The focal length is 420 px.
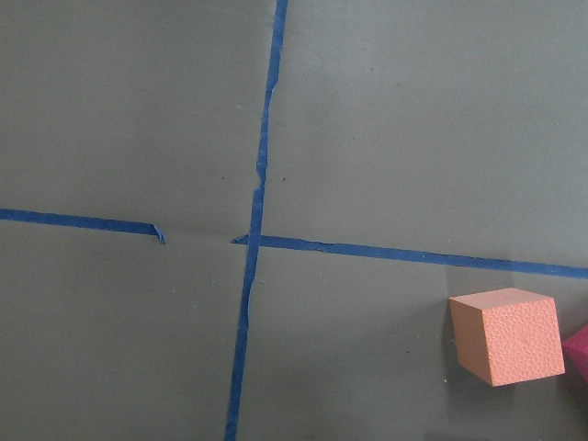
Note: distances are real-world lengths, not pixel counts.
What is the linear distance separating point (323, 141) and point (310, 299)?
14.3 cm

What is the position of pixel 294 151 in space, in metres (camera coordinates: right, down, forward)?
(-0.001, -0.061, 0.383)

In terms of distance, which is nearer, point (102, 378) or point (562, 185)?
point (102, 378)

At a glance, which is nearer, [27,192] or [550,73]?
[27,192]

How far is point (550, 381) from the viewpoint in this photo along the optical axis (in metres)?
0.39

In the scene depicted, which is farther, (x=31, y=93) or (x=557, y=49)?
(x=557, y=49)

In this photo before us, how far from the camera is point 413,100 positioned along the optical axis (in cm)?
39.0

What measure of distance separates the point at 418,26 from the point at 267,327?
30.8 cm

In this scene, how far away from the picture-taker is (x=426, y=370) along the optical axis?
384mm

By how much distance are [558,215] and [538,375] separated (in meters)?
0.15

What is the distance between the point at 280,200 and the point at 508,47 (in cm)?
25.7

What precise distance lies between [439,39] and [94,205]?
0.35m

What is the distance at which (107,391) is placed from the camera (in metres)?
0.37

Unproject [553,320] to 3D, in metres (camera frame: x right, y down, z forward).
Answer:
(0.201, 0.079, 0.330)

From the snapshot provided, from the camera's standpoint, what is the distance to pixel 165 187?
1.236ft

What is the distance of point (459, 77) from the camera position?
0.39 meters

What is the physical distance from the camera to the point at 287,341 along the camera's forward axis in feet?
1.24

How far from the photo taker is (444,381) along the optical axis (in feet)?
1.26

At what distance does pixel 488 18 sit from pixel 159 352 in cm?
42.7

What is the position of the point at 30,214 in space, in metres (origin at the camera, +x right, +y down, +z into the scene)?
(-0.231, -0.004, 0.370)

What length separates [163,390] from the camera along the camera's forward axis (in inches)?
14.65
